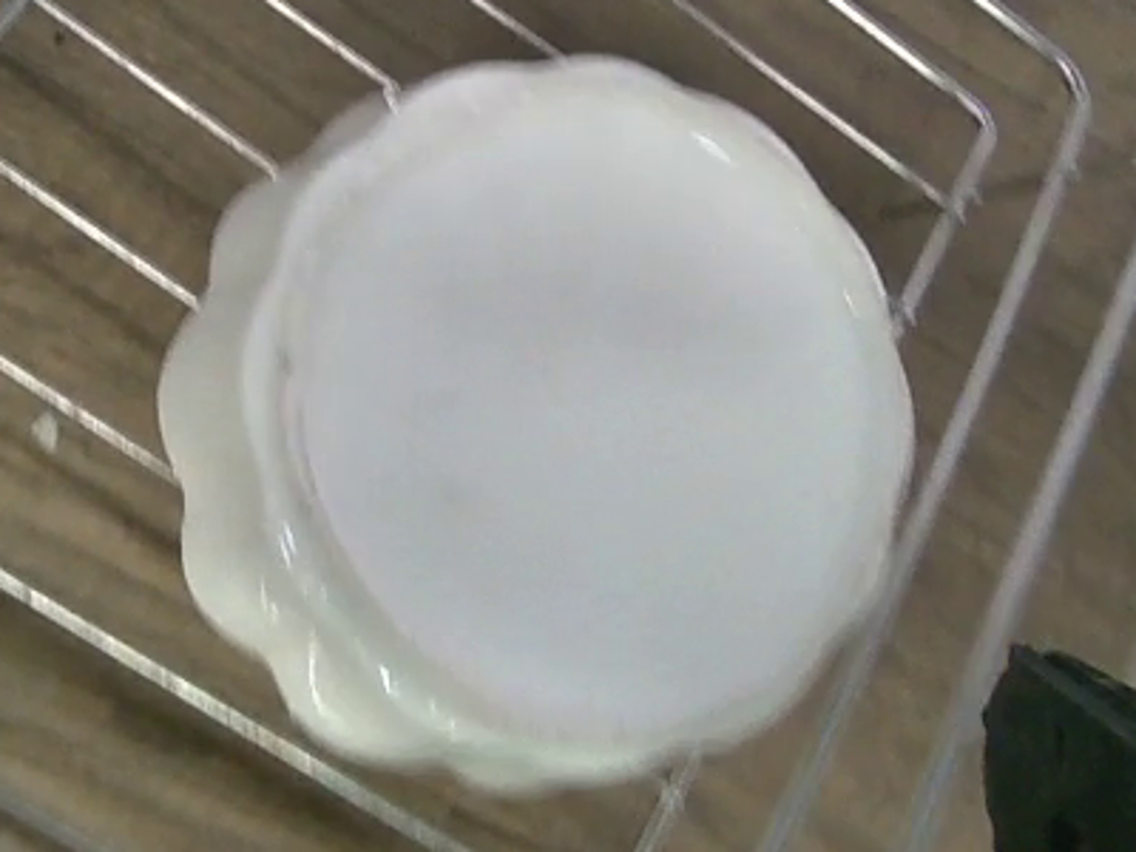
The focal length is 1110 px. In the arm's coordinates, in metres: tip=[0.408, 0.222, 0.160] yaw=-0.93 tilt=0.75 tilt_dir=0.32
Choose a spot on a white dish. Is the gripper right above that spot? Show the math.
White dish: pixel (535, 404)
Where the gripper would land: (321, 672)
Offset right in the picture ≈ 0.031 m
Offset up in the picture ≈ 0.042 m
Picture right, in the arm's axes = (cos(yaw), sin(yaw)) = (cos(-0.93), sin(-0.93)) = (0.598, -0.802)
Picture up, in the arm's axes = (-sin(yaw), cos(yaw)) = (0.802, 0.598)
Move = offset right × picture right + offset up × picture up = 0.031 × (0.598, -0.802) + 0.042 × (0.802, 0.598) = (0.052, 0.000) m
Goal = tip + move = (0.408, 0.222) + (0.052, 0.000) = (0.460, 0.222) m
Distance to move = √(0.052² + 0.000²) = 0.052 m
Lined up (within 0.02 m)? 0.052 ≥ 0.02, so no
